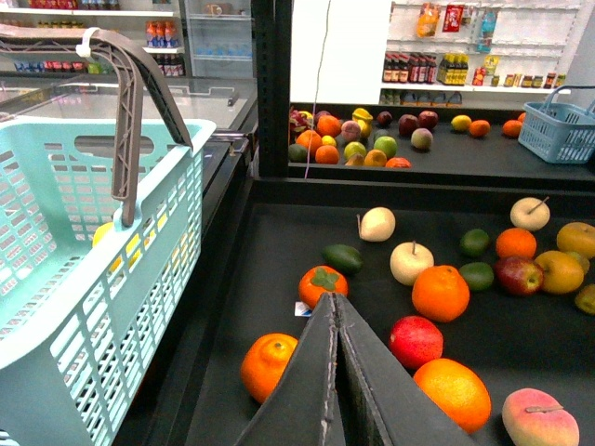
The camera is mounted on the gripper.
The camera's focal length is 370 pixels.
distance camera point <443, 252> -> Maybe 818 millimetres.
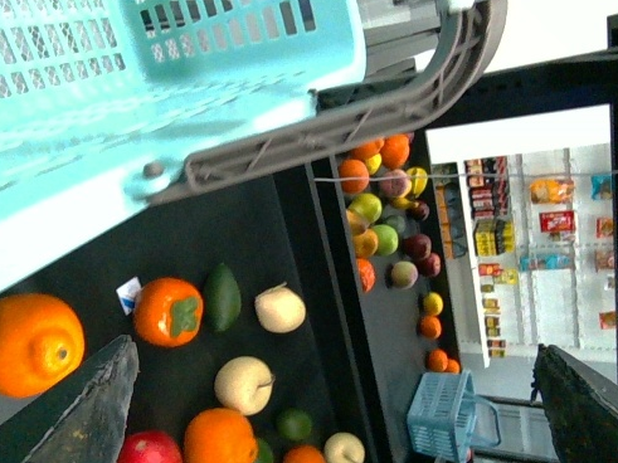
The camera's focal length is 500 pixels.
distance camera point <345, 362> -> Maybe 991 millimetres.
